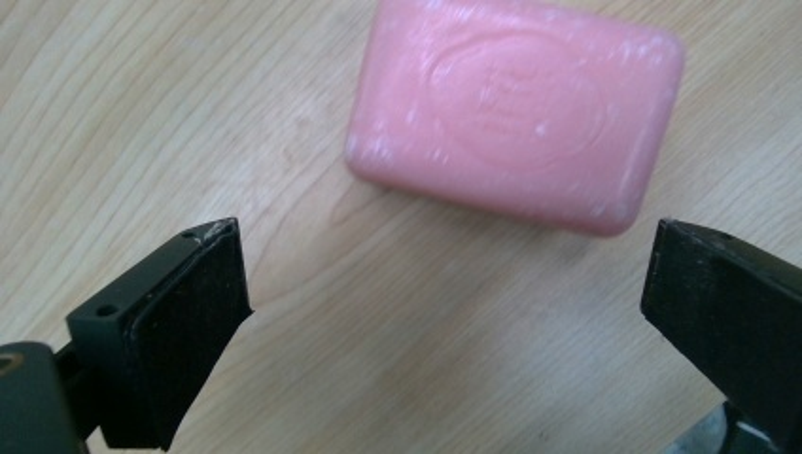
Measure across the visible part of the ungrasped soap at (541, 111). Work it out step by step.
Real size ≈ 7.3 cm
Edges: (361, 69), (659, 140)
Size in the image = sqrt((659 - 361)^2 + (140 - 69)^2) = 306 px
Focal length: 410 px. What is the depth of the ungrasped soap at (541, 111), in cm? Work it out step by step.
Distance = focal length * real size / size in the image = 410 * 7.3 / 306 = 9.8 cm
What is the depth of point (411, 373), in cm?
13.4
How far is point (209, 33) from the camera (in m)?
0.130
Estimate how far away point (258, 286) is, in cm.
13.5
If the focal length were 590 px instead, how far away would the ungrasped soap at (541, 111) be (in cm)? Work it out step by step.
Distance = focal length * real size / size in the image = 590 * 7.3 / 306 = 14.1 cm
